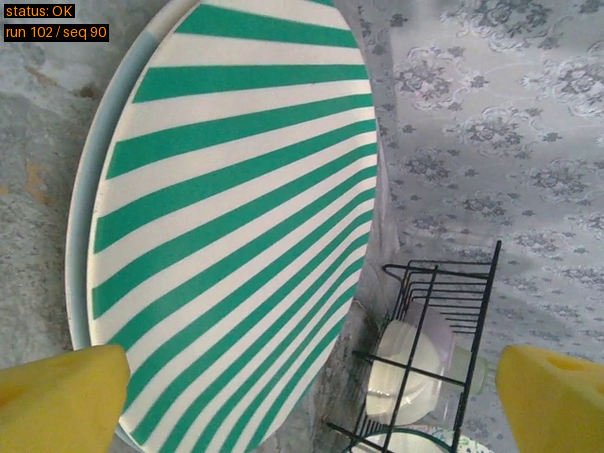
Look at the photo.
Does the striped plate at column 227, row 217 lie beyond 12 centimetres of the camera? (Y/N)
Y.
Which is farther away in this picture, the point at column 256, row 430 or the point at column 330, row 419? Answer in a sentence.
The more distant is the point at column 330, row 419.
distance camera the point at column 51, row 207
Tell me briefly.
Roughly 10.5 centimetres.
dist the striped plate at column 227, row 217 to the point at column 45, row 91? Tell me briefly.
8.0 centimetres or so.
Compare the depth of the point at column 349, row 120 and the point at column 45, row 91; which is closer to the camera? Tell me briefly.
Should be the point at column 45, row 91.
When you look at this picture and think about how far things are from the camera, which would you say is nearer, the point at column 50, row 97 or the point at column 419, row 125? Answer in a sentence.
The point at column 50, row 97 is closer.
